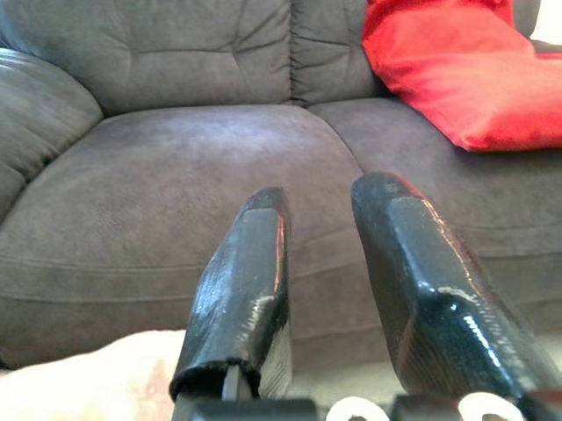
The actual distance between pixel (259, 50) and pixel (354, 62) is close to 230 millimetres.
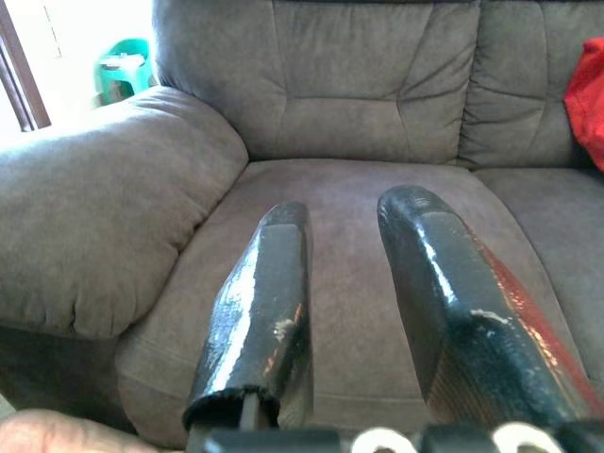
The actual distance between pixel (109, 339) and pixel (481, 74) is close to 774 millimetres.
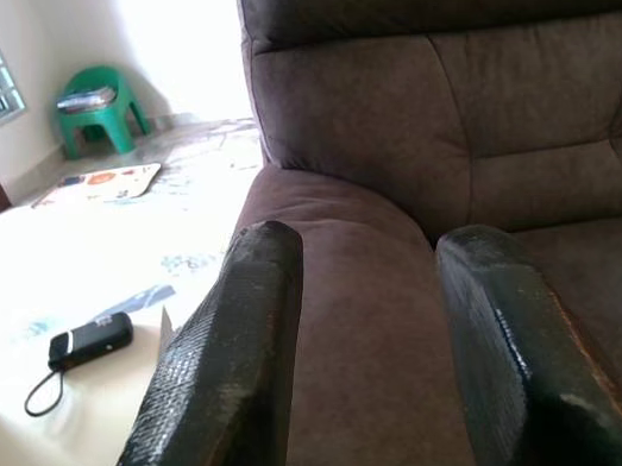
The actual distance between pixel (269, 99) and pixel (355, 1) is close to 181 millimetres.
